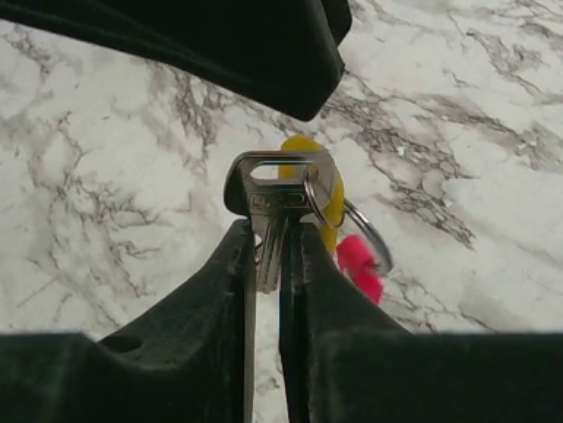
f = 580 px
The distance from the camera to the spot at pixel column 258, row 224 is 13.9 cm.
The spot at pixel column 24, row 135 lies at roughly 47.6 cm from the camera.
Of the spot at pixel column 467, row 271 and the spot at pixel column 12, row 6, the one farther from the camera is the spot at pixel column 467, row 271.
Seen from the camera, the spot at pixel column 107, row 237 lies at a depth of 40.6 cm.
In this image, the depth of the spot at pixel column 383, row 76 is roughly 46.5 cm.
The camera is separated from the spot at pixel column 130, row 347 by 7.2 cm.
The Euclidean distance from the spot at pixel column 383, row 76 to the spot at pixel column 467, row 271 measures 18.5 cm.
